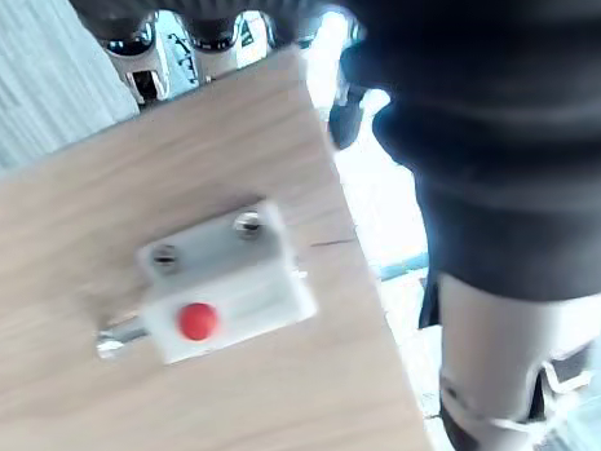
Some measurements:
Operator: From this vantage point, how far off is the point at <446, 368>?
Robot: 7 cm.
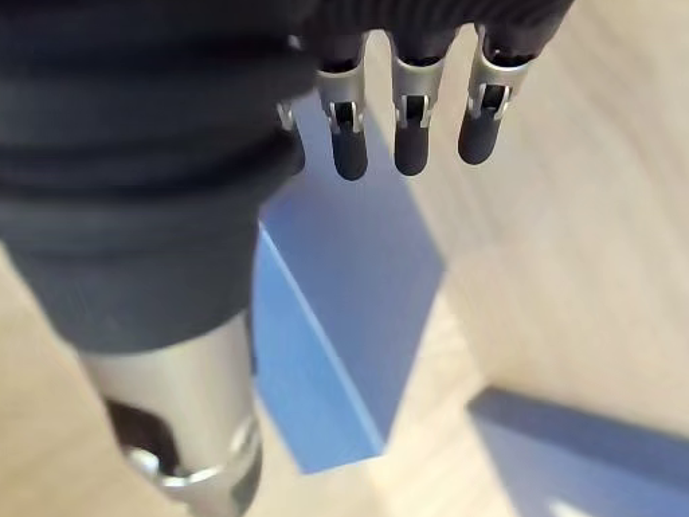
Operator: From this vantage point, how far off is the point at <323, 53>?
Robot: 9 cm.
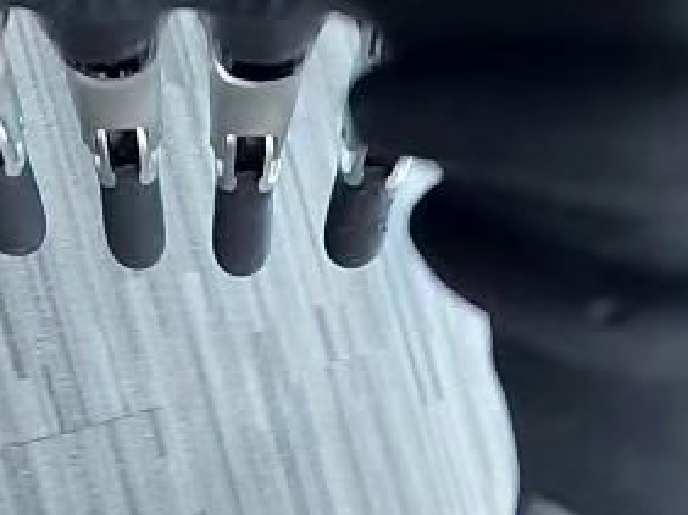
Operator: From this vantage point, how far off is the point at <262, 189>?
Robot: 17 cm.
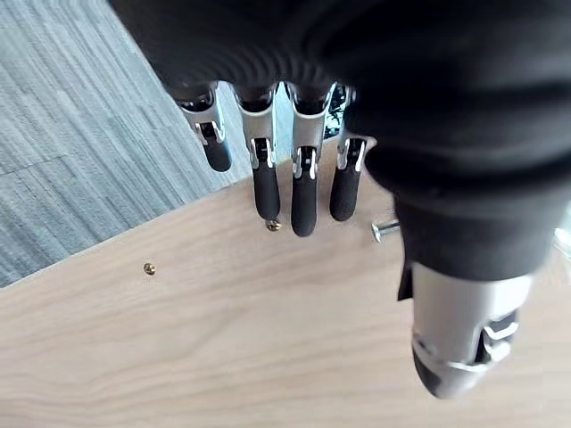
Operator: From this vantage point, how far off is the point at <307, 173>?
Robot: 14 cm.
